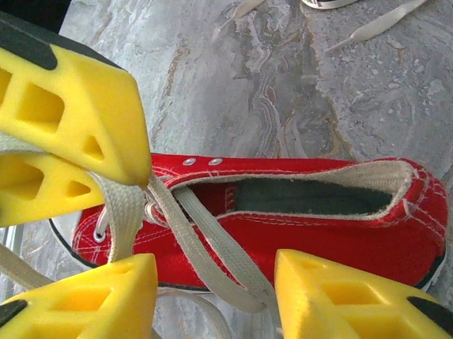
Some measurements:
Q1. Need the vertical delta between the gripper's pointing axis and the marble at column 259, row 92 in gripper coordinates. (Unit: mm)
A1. up 11

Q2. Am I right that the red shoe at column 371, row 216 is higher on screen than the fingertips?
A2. yes

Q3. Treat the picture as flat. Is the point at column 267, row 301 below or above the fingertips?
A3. below

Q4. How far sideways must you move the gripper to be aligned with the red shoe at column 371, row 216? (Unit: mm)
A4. right 50

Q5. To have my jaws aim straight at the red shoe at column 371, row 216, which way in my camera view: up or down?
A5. up

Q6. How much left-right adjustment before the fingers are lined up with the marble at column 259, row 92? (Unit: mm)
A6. right 36

